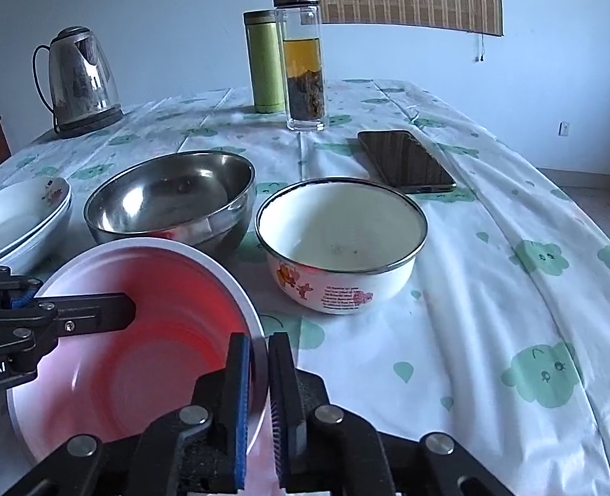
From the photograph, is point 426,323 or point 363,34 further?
point 363,34

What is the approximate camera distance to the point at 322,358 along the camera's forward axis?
0.191 m

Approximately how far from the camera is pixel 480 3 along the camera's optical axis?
1498 mm

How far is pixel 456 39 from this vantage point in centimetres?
163.8

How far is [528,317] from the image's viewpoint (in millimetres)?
207

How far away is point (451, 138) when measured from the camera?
47.3cm

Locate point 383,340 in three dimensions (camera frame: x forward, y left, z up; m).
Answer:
(0.203, -0.047, -0.053)

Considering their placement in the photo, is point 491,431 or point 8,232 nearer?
point 491,431

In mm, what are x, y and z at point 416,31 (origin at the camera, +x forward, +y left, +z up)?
(1630, -642, 1148)

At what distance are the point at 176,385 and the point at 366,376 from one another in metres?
0.098

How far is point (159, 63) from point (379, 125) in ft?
5.582

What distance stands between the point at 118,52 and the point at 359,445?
2.195m

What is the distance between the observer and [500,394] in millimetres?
164

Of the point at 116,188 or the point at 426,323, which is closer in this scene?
the point at 426,323

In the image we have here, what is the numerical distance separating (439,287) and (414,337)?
49 mm

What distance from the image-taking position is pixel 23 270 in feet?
0.777

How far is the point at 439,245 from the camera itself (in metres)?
0.272
